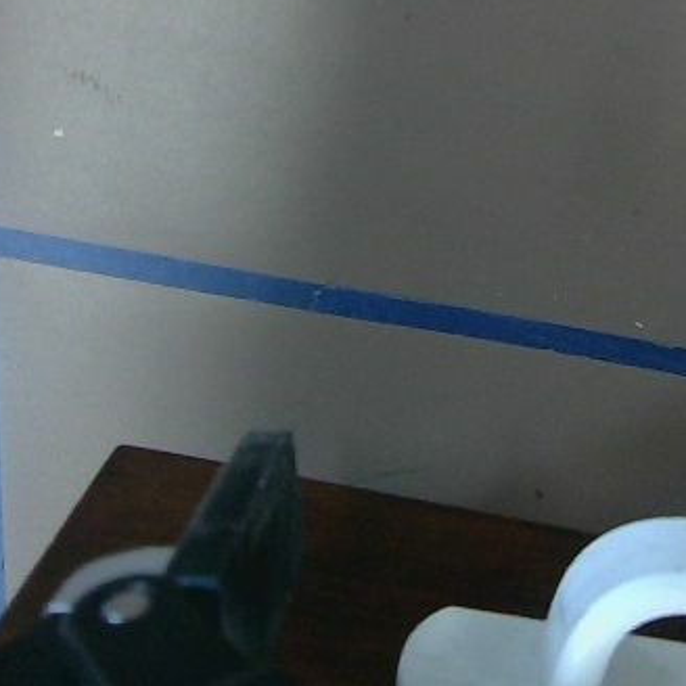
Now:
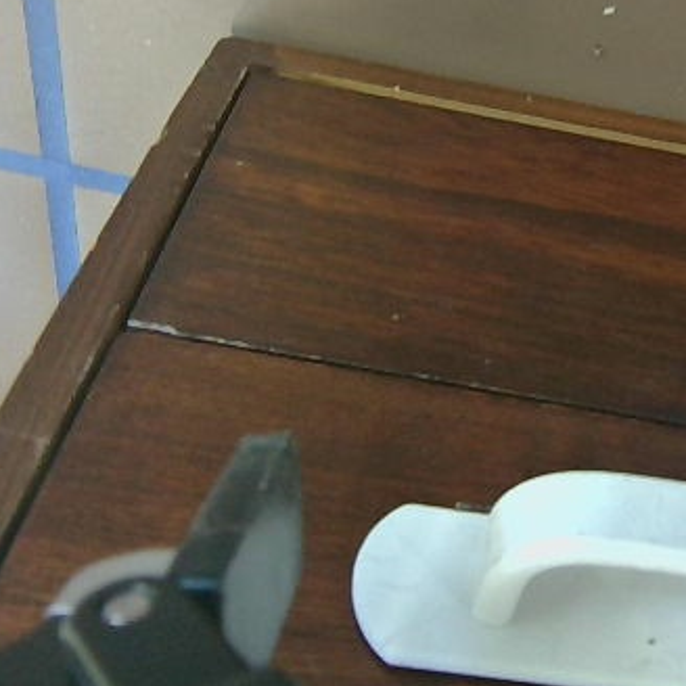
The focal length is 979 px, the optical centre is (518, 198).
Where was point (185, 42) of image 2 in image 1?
hidden
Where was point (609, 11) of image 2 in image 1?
hidden
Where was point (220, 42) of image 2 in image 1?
hidden
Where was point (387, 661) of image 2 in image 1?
out of view
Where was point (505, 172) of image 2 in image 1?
out of view
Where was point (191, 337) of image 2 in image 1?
out of view
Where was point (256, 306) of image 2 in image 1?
out of view
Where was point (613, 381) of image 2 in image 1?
out of view
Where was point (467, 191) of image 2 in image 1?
out of view
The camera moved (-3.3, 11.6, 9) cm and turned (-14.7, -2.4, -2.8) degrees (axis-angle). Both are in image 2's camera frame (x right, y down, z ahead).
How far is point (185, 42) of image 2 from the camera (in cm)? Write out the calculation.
In image 1: hidden, so can't triangulate
Estimated depth ≈ 30.4 cm
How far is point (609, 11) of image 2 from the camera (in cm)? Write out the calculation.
In image 1: hidden, so can't triangulate
Estimated depth ≈ 28.5 cm
